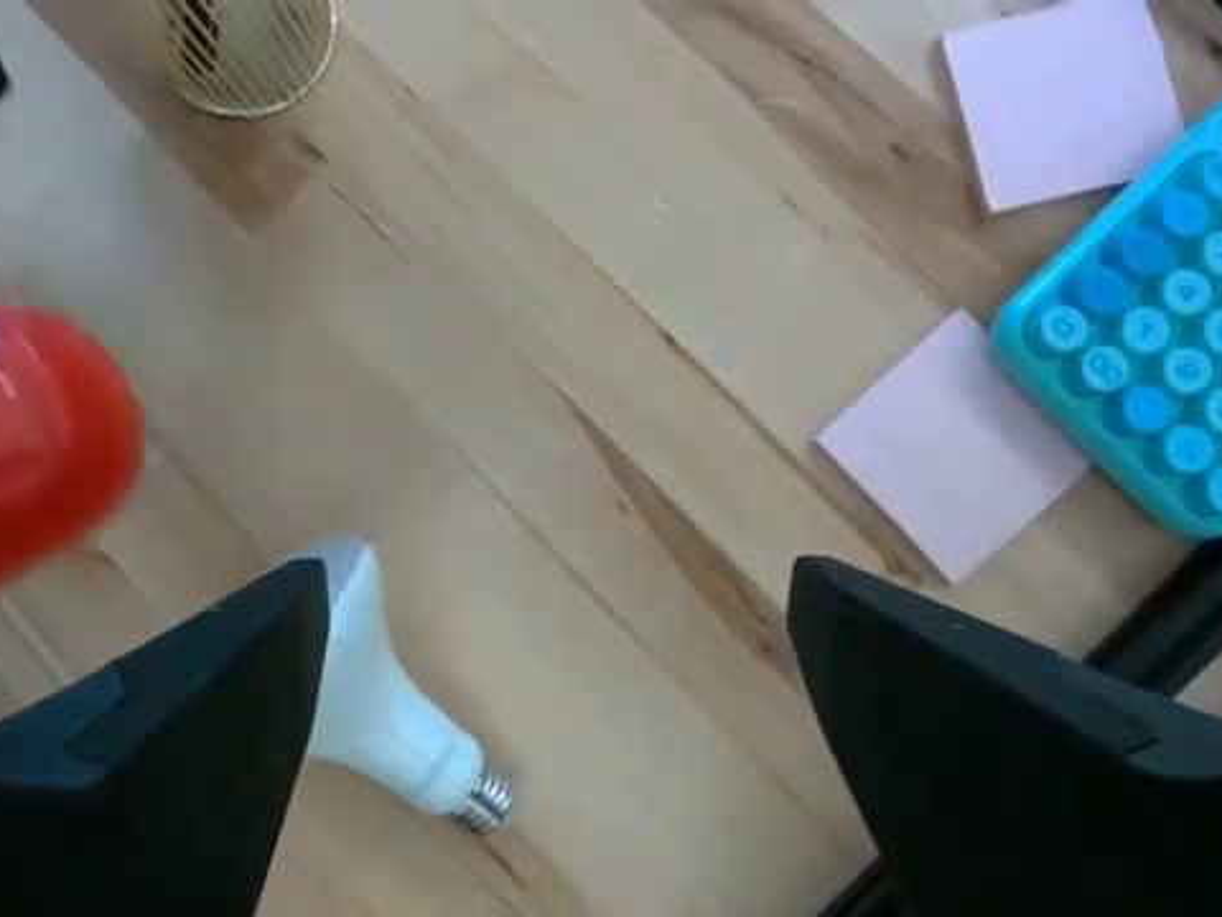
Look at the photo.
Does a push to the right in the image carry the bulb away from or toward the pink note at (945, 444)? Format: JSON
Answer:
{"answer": "toward"}
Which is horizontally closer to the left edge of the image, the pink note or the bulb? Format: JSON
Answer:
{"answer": "the bulb"}
